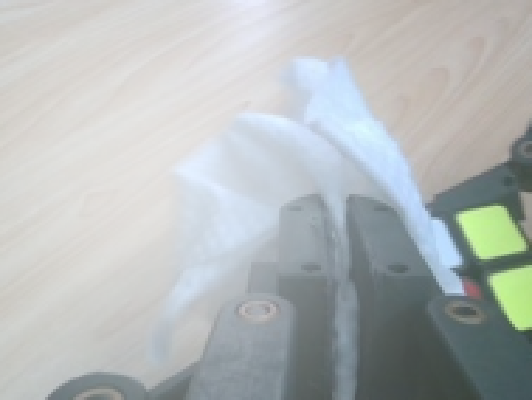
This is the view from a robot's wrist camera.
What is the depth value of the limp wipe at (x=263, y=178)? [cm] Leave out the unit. 11.7
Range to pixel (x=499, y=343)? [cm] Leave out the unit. 6.1
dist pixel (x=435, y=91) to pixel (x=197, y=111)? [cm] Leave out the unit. 14.6
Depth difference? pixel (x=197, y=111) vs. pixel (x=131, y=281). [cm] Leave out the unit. 6.5
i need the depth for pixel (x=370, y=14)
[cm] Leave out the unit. 34.1
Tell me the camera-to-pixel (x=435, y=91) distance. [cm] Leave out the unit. 29.5
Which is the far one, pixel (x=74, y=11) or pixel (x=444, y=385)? pixel (x=74, y=11)
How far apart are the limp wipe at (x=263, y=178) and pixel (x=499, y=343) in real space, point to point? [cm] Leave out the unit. 6.9
